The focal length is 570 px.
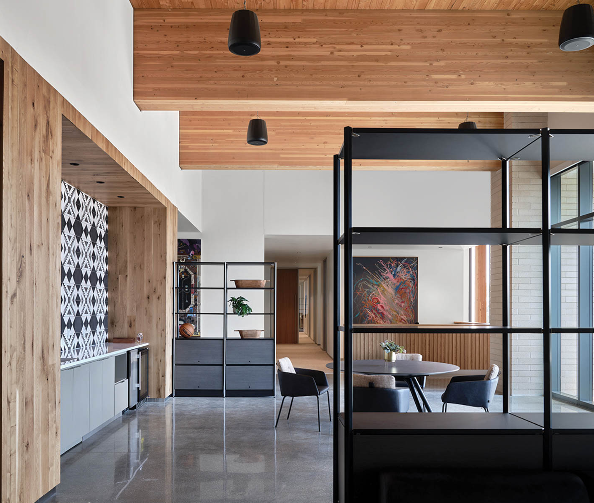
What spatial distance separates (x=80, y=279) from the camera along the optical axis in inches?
255

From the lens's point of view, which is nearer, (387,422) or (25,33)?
(387,422)

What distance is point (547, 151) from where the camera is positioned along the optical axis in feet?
8.56

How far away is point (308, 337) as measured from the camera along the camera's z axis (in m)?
22.7

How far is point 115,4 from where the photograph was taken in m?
4.90

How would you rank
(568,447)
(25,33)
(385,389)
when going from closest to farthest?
1. (568,447)
2. (25,33)
3. (385,389)

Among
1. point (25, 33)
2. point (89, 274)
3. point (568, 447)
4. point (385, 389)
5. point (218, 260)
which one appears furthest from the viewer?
point (218, 260)

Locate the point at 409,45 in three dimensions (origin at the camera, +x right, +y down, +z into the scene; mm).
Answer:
(1048, -1910, 5300)

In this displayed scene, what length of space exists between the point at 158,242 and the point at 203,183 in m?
3.66

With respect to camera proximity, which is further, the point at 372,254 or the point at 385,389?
the point at 372,254

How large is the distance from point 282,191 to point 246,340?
393 centimetres

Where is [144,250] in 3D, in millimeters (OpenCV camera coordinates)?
(-2038, -14, 7640)

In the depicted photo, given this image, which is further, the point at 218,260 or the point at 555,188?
the point at 218,260

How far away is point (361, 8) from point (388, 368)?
3442 mm

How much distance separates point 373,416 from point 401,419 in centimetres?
16

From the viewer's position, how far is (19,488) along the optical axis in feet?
10.7

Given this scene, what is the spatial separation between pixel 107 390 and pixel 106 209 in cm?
277

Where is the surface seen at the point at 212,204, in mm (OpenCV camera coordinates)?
(-1645, -917, 11133)

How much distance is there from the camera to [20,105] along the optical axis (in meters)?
3.26

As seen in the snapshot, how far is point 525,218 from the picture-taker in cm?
777

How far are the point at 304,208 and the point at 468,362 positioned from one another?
4.17 meters

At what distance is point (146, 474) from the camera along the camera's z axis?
4266 mm

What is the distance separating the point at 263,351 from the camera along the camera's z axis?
26.1ft
